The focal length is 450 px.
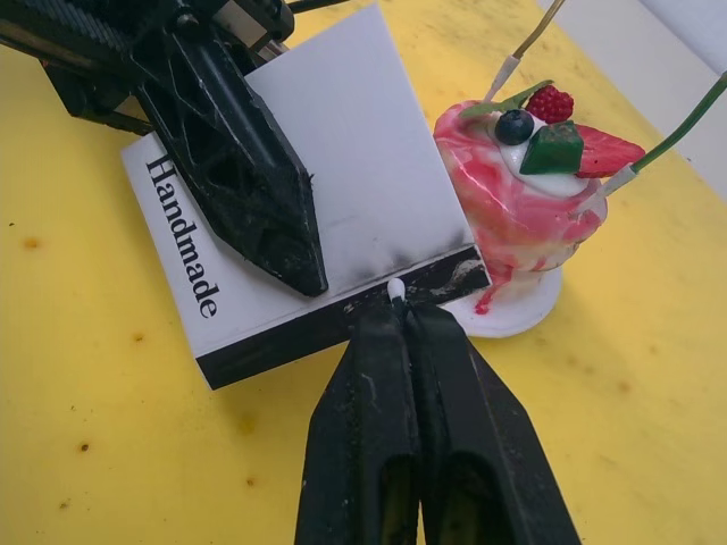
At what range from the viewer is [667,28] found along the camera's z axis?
1.960 feet

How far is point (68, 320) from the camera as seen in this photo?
15.8 cm

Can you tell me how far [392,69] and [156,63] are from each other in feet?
0.196

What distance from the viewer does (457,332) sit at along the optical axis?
79 millimetres

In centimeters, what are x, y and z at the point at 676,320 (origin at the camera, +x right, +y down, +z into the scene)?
(19.4, 3.1, 27.1)

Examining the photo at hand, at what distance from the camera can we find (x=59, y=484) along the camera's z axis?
13.5 cm

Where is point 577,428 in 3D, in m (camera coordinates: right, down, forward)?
(0.101, 0.075, 0.207)

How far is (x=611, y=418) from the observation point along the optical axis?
216 mm

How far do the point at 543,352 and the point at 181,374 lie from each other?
17.0 cm

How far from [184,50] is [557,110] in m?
0.143

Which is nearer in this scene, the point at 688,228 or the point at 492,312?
the point at 492,312

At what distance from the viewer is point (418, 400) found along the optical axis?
6.9 cm

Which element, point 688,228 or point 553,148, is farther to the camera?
point 688,228

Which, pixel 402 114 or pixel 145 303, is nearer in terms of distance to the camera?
pixel 402 114

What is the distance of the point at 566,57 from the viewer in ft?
1.348

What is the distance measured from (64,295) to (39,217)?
0.037m

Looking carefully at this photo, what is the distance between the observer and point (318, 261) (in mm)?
112
